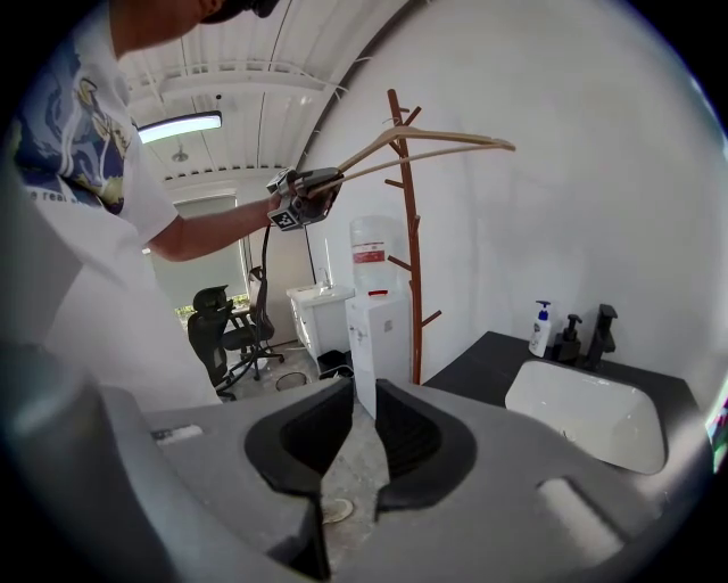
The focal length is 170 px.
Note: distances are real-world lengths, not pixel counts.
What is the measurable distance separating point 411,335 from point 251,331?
1.625 meters

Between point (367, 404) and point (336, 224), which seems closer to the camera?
point (367, 404)

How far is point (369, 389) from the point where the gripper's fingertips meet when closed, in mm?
1085

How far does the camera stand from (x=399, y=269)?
977 mm

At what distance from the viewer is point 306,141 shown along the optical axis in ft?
5.850

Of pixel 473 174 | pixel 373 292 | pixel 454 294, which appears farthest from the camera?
pixel 373 292

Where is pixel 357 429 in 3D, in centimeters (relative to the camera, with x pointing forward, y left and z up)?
(97.6, 5.4, -91.9)

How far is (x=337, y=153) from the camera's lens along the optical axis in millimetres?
1395

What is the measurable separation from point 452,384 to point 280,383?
4.064 feet

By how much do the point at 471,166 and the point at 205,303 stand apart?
69.07 inches

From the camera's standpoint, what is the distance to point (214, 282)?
7.581 feet

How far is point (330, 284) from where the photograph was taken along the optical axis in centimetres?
201.1

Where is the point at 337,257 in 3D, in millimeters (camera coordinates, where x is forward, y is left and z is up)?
(1789, 303, 370)

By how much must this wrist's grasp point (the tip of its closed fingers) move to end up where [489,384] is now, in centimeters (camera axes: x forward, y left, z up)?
(24.5, -32.2, -18.0)

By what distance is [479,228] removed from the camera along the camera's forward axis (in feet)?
1.893

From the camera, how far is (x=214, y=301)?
1036mm

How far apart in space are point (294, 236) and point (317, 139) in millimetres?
1447

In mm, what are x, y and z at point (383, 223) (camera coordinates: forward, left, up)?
(887, -97, 372)

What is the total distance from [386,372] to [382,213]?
3.267 feet

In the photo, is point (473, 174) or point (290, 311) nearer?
point (473, 174)

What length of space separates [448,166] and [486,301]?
1.948ft

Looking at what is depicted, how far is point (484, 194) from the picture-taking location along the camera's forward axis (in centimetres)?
52.4

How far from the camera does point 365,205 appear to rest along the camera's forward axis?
3.910 ft

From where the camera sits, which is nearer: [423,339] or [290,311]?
[423,339]

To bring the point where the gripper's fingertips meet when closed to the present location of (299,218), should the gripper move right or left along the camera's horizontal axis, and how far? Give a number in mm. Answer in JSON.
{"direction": "left", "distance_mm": 146}

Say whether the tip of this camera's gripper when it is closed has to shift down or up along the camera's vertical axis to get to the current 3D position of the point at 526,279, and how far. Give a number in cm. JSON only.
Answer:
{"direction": "up", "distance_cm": 9.9}

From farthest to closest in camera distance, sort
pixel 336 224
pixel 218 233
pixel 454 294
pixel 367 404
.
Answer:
pixel 336 224
pixel 367 404
pixel 454 294
pixel 218 233
